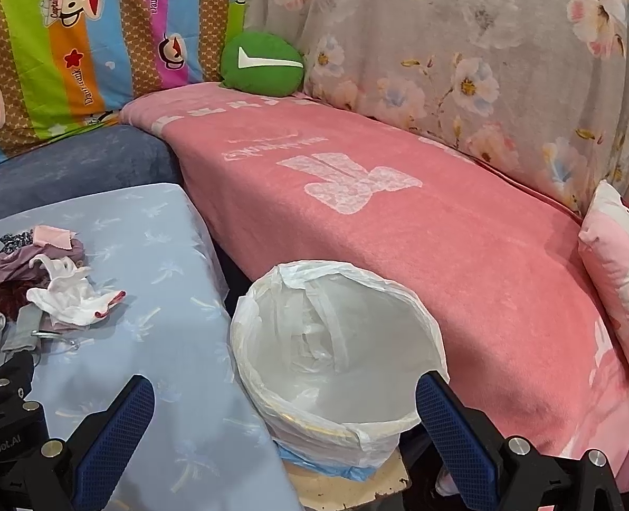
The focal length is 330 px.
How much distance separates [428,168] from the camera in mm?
769

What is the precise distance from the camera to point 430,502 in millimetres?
433

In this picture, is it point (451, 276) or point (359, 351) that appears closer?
point (451, 276)

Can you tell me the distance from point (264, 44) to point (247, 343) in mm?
1307

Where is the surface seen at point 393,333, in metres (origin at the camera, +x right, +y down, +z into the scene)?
(0.115, 0.110, 0.452)

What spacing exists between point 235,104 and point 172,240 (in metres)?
0.74

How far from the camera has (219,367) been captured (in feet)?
1.03

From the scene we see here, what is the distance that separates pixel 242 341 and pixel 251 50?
1.28 meters

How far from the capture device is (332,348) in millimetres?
520

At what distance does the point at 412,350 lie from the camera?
0.42 meters

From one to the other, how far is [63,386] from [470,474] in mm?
368

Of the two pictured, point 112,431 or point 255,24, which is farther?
point 255,24

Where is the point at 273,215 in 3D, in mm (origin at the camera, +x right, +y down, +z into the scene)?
(-71, -72, 573)

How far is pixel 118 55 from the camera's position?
0.83m

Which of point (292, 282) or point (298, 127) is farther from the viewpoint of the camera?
point (298, 127)

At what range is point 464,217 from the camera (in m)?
0.59

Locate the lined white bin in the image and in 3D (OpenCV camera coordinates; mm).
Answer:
(336, 351), at (38, 158, 524)

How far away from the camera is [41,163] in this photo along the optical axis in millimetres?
707
